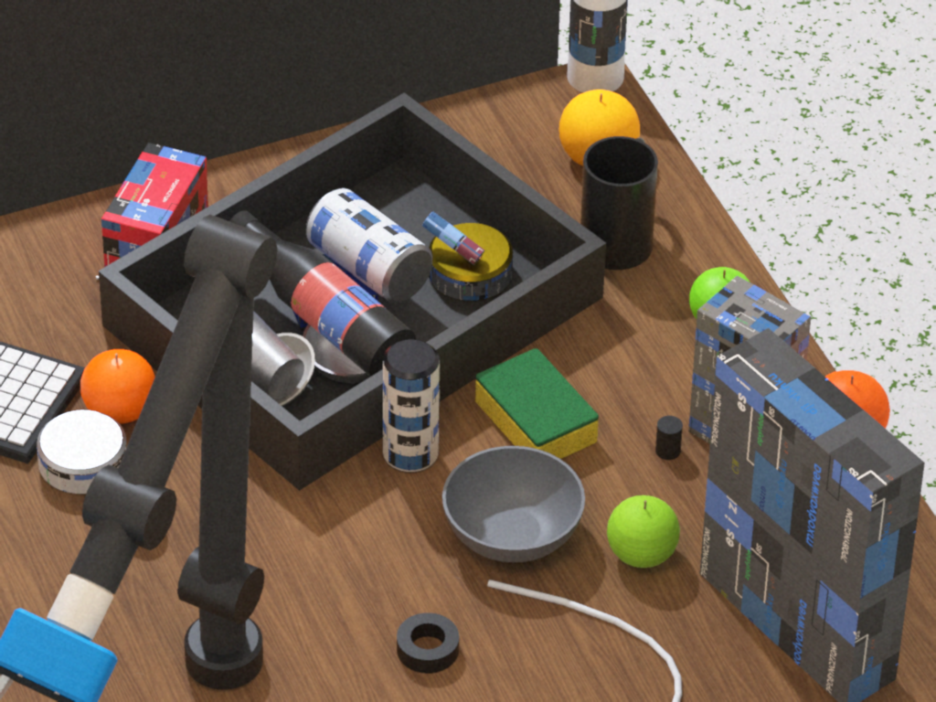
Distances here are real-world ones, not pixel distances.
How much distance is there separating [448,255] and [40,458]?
18.69 inches

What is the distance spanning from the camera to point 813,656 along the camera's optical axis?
146.90 inches

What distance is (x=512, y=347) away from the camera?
13.241 feet

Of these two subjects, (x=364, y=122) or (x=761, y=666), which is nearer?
(x=761, y=666)

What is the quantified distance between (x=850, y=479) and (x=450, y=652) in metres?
0.43

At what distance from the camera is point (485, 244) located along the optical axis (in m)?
4.10

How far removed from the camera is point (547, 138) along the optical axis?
14.016 ft

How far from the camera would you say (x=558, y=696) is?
3732mm

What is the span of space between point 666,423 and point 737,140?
1.54m

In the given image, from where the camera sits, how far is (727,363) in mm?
3631

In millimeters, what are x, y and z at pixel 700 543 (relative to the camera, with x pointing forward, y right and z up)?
(3869, 219, -181)

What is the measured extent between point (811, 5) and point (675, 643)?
78.81 inches

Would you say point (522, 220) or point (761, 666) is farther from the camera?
point (522, 220)

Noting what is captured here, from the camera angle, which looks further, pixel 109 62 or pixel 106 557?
pixel 109 62

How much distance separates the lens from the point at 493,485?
389.6 centimetres

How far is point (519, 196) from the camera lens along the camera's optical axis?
4.11 meters

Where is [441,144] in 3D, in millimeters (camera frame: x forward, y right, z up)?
(4173, -27, 210)

